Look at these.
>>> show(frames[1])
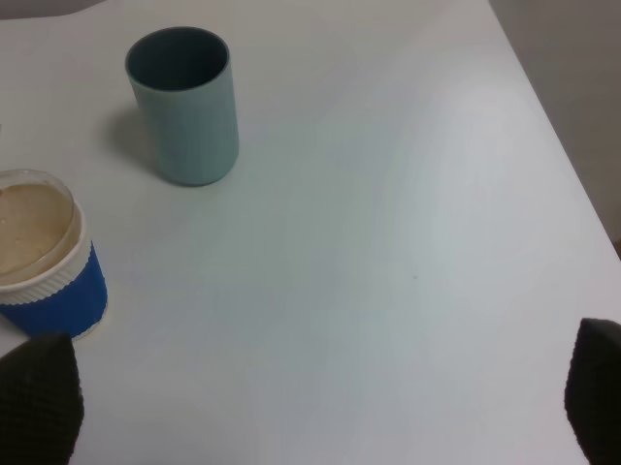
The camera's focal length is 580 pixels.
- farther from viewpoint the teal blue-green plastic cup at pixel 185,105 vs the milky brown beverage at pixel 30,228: teal blue-green plastic cup
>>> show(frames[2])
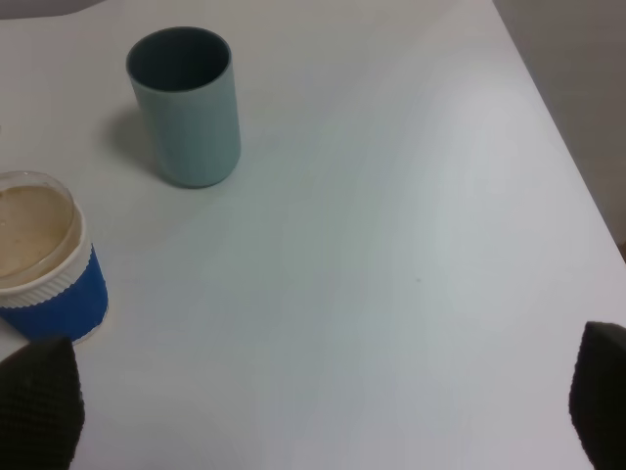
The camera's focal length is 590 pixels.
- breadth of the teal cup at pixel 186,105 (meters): 0.064
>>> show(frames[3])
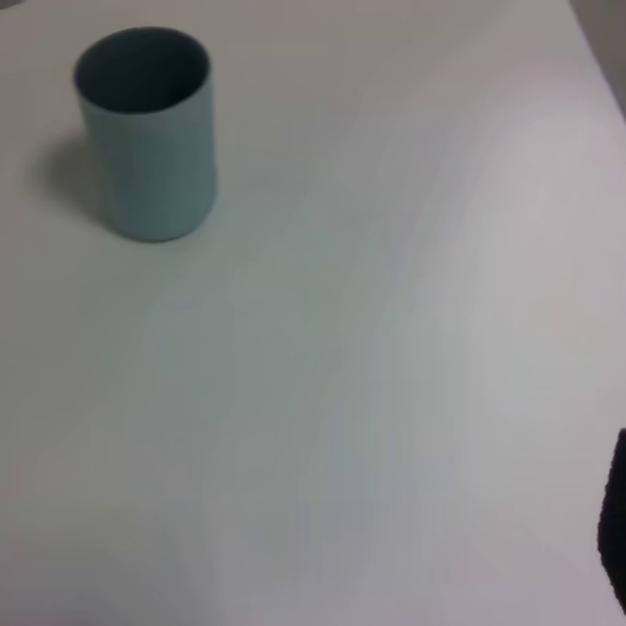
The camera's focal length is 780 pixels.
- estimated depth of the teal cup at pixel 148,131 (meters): 0.381
